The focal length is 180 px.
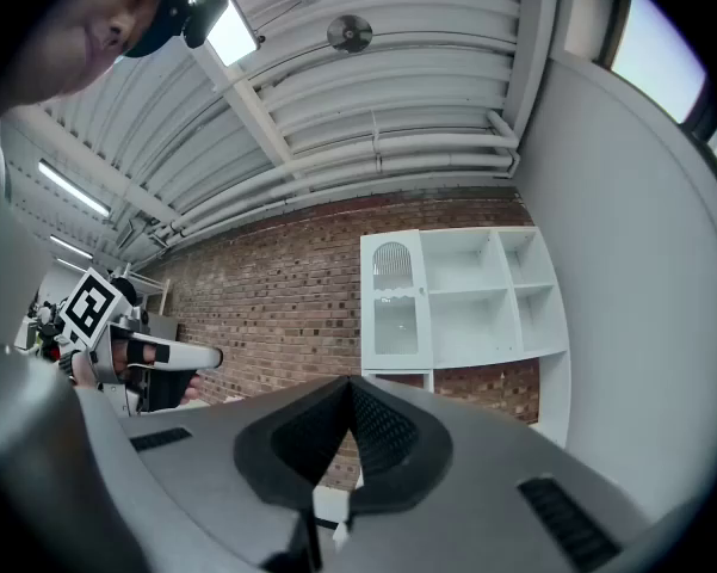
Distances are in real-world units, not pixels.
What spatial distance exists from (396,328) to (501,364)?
0.721 metres

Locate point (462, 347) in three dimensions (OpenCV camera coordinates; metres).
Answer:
(0.560, 0.328, 0.866)

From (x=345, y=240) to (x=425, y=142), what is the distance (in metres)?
0.848

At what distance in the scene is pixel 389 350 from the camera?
0.724 metres

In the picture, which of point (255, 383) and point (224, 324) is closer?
point (255, 383)

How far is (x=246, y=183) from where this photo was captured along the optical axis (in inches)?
46.27

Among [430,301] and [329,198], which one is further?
[329,198]

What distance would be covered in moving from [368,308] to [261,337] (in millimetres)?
916

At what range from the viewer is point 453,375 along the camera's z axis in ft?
2.897

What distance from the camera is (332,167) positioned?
1198mm

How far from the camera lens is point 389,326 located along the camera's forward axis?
0.755 metres

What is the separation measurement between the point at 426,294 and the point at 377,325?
250 mm

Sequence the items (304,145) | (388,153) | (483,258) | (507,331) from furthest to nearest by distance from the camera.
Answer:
(304,145) → (388,153) → (483,258) → (507,331)

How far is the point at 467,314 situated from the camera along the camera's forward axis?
0.913 meters

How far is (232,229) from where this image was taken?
171.8 centimetres

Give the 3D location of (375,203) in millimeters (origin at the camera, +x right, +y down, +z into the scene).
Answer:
(136, -665, 1369)

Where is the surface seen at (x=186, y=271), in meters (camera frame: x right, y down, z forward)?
(-2.162, -0.201, 1.739)

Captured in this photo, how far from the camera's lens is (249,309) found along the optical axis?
4.312ft

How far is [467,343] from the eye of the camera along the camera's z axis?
0.867 meters

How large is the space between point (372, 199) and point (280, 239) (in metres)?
0.850

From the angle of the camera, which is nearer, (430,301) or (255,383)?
(430,301)

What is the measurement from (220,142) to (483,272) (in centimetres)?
226.2

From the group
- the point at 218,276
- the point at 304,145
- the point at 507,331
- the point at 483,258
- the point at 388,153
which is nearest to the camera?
the point at 507,331
